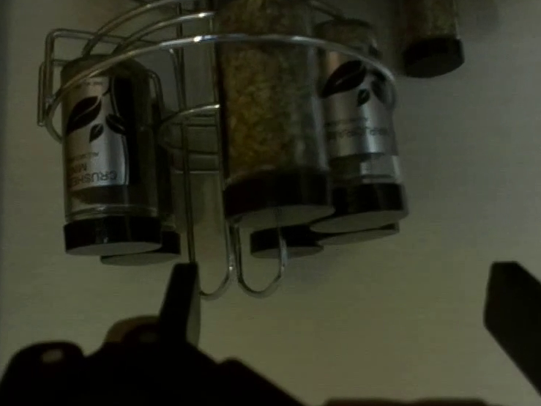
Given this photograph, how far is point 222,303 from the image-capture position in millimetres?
366

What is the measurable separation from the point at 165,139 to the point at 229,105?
0.076 metres

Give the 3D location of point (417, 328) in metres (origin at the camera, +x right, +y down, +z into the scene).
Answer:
(0.106, 0.091, 0.394)

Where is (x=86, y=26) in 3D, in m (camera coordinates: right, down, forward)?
(-0.126, -0.121, 0.364)

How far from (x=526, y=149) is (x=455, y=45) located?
11.1cm

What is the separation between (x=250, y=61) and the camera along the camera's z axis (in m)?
0.210

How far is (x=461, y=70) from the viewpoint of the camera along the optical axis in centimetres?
44.8

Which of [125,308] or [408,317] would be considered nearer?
[125,308]

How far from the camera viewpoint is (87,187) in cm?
24.0

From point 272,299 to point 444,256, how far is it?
136 mm

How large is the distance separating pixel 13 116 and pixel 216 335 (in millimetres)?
196

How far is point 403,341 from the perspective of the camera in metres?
0.390

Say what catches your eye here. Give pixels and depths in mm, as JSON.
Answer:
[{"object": "spice bottle", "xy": [271, 110], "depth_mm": 206}]

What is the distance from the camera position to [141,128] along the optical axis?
257 mm

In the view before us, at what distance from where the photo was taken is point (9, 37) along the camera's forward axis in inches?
13.75

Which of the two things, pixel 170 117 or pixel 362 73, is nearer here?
pixel 362 73

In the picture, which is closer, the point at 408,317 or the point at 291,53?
the point at 291,53

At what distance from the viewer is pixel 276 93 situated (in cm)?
20.8
